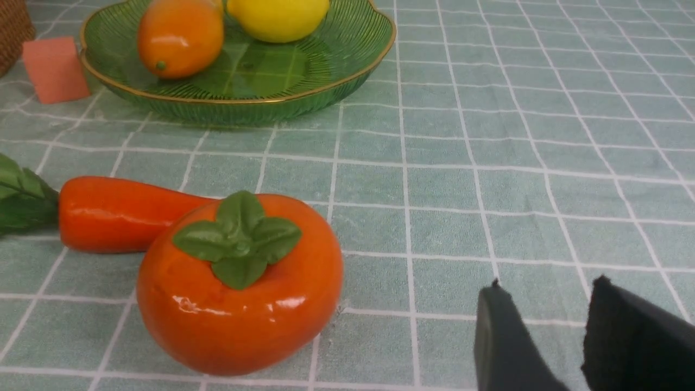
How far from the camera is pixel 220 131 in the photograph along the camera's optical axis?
36.1 cm

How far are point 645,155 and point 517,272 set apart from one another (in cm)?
16.6

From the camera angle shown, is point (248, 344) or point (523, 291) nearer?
point (248, 344)

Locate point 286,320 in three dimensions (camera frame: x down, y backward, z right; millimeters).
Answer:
(46, -196, -28)

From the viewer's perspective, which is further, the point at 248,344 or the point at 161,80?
the point at 161,80

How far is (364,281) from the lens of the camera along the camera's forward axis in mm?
270

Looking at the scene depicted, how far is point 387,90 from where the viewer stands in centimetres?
41.6

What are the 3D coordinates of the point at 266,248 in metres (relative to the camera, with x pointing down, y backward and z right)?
(0.019, -0.207, -0.038)

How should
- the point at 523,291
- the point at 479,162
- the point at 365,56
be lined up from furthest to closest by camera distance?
1. the point at 365,56
2. the point at 479,162
3. the point at 523,291

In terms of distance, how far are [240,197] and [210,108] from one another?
13.0 cm

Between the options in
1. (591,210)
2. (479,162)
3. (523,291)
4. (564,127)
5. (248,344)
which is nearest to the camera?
(248,344)

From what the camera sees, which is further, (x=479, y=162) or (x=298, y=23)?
(x=298, y=23)

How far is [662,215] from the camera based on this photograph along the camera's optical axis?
31.8 centimetres

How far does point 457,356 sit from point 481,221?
3.81 inches

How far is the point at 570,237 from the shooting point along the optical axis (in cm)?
30.1

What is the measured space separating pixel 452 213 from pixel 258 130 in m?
0.15

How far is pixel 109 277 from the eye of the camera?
10.42 inches

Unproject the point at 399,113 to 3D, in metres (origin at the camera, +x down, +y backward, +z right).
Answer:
(-0.072, -0.391, 0.033)

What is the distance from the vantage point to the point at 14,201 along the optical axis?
0.851ft

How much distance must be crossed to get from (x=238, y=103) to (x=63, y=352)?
0.17m

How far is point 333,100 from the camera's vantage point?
36.7 cm

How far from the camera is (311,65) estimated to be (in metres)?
0.44

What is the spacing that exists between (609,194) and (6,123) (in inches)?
16.83
